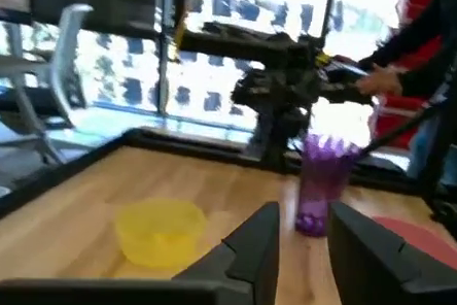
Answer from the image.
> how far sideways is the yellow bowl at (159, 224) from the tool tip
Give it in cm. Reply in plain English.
17.3 centimetres to the left to line up with the yellow bowl.
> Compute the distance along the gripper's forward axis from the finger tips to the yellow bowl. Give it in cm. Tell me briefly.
Estimated 31.7 centimetres.
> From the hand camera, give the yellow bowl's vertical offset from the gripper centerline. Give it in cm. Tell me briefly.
Looks like 18.9 centimetres down.
